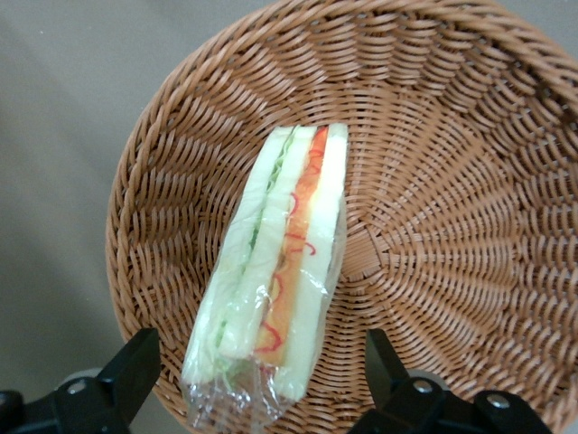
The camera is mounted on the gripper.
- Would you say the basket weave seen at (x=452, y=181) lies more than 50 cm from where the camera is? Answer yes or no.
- no
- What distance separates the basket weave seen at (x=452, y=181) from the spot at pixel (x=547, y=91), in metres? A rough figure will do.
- 0.07 m
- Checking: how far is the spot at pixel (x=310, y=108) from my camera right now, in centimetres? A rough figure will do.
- 22 cm
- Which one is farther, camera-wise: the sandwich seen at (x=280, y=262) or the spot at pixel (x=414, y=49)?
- the spot at pixel (x=414, y=49)
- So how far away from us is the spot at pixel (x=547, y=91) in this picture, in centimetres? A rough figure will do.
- 18 cm
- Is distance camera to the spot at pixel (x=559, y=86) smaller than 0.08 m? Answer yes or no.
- no
